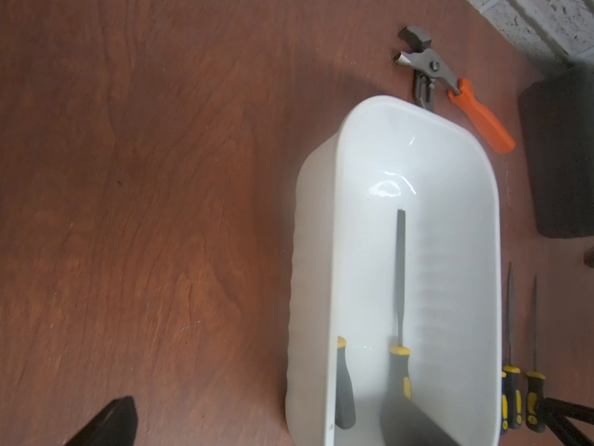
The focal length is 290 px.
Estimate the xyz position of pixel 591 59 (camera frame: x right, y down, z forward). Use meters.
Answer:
(0.447, -0.234, 0.515)

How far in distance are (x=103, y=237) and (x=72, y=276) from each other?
2.6cm

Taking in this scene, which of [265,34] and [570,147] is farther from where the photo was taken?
[570,147]

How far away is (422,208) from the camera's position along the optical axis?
299mm

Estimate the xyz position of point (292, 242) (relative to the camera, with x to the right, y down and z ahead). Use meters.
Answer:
(-0.005, 0.015, 0.228)

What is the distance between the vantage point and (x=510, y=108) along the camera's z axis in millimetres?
440

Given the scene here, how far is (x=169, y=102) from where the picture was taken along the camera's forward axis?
189 millimetres

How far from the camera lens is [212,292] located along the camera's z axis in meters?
0.191

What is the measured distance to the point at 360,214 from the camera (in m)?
0.266

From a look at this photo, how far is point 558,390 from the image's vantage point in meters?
0.436

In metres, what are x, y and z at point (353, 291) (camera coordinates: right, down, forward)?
(0.046, 0.056, 0.254)

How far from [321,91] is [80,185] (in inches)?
7.82

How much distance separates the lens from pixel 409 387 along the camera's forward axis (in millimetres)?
269

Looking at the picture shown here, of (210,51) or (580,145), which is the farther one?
(580,145)

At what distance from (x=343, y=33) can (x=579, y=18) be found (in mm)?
397

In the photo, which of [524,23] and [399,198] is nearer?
[399,198]

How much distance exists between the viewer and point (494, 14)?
1.454ft

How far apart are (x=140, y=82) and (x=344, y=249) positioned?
0.190 m

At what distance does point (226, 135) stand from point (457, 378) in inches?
10.21

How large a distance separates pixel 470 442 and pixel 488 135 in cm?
32.3

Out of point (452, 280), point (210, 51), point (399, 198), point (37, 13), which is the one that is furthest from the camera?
point (399, 198)

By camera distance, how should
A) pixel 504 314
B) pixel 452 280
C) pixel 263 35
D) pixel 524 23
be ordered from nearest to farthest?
1. pixel 263 35
2. pixel 452 280
3. pixel 504 314
4. pixel 524 23

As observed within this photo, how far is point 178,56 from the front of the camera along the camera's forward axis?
195 mm
